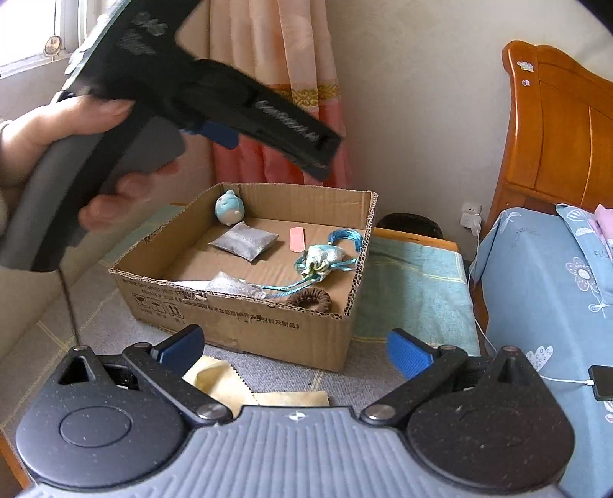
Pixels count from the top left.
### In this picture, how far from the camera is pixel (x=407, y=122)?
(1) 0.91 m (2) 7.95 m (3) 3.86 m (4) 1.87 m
(1)

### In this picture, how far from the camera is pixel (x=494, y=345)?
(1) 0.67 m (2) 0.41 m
(1)

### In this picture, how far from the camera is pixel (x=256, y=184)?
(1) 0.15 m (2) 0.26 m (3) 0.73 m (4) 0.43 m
(4)

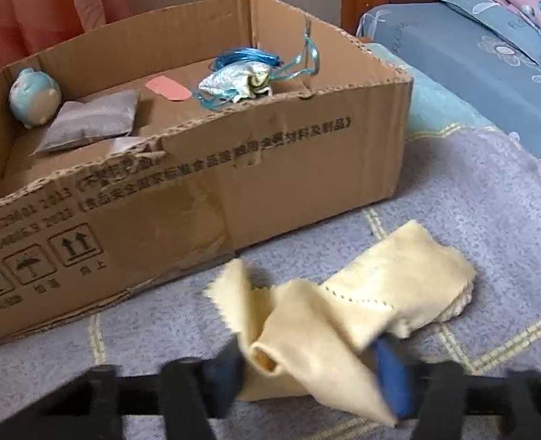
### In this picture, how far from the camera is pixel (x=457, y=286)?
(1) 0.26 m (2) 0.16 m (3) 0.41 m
(2)

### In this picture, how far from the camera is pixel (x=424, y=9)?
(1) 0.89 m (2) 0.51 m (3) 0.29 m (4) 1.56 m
(1)

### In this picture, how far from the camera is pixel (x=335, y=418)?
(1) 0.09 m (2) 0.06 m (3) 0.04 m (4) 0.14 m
(4)

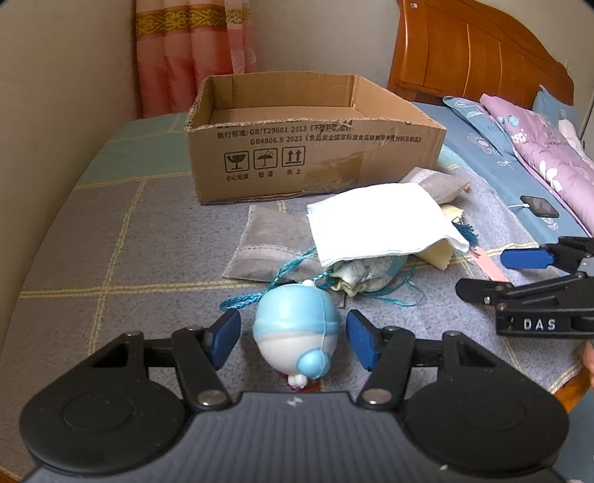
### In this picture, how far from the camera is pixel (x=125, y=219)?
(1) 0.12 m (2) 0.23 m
(2)

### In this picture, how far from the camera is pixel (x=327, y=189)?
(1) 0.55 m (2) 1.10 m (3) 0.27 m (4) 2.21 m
(3)

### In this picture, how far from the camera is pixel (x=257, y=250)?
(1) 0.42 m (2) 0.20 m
(2)

